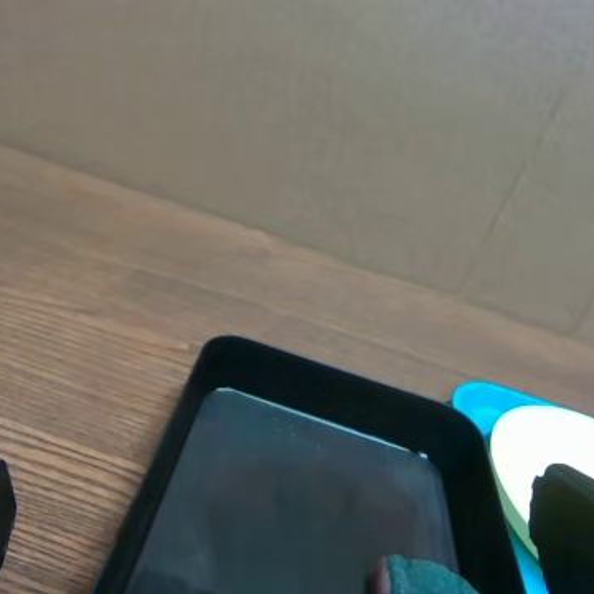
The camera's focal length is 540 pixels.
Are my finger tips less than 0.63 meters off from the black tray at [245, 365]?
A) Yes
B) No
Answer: A
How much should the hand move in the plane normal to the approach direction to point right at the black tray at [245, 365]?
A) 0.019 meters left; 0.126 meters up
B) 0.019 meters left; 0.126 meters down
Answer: B
